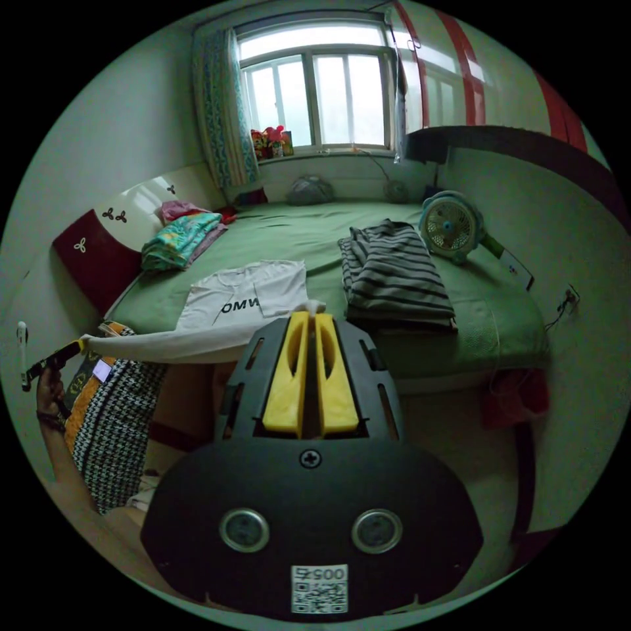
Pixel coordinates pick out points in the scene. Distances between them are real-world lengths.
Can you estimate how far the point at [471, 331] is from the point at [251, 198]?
203.0 centimeters
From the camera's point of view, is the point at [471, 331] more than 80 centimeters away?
no
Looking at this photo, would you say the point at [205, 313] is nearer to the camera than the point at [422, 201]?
yes
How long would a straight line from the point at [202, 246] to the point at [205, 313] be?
65.8 centimeters
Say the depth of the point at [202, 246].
96.8 centimeters
